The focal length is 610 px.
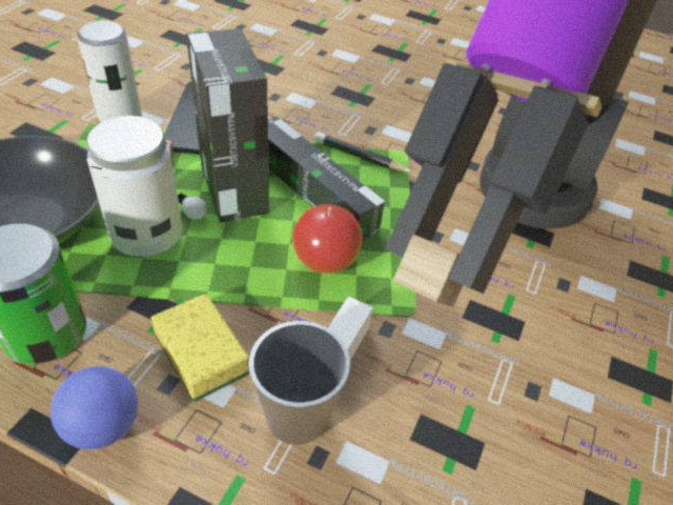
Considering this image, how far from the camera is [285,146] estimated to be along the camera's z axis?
721mm

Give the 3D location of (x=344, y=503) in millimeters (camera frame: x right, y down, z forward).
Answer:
(6, 200, 489)

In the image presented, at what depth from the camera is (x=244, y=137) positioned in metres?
0.620

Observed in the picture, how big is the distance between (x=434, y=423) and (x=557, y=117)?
0.334 meters

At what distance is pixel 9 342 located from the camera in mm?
529

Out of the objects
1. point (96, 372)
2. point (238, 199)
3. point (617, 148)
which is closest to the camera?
point (96, 372)

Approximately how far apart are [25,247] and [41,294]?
1.59 inches

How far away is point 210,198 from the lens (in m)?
0.719

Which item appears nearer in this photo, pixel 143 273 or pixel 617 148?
pixel 143 273

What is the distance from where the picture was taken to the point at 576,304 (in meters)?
0.649

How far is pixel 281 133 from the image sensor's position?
0.738 m

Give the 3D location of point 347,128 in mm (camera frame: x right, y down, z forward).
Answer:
(15, -170, 838)

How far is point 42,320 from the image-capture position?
1.699ft

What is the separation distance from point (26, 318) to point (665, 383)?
0.584 m

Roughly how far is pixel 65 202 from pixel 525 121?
557mm

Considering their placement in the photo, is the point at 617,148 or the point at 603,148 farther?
the point at 617,148

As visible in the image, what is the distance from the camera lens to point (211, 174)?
26.19 inches
